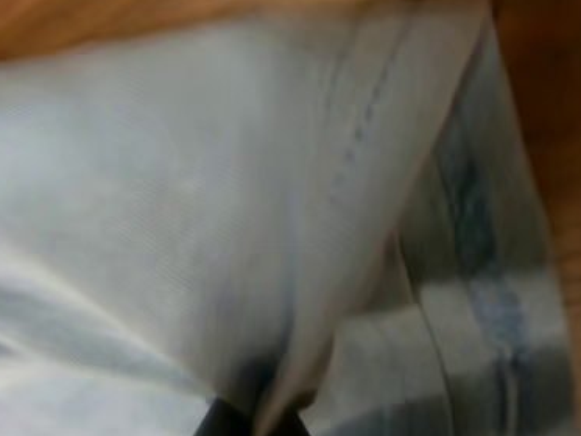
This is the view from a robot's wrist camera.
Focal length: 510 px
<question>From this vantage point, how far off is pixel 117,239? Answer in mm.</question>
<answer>Pixel 117,239 sits about 117 millimetres away.</answer>
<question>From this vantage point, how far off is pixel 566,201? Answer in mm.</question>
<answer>Pixel 566,201 sits about 93 millimetres away.</answer>
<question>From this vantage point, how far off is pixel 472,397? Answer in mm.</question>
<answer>Pixel 472,397 sits about 110 millimetres away.</answer>
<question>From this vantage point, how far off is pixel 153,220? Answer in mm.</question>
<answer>Pixel 153,220 sits about 113 millimetres away.</answer>
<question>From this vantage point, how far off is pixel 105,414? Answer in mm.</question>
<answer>Pixel 105,414 sits about 145 millimetres away.</answer>
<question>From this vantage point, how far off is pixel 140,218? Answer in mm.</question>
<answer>Pixel 140,218 sits about 113 millimetres away.</answer>
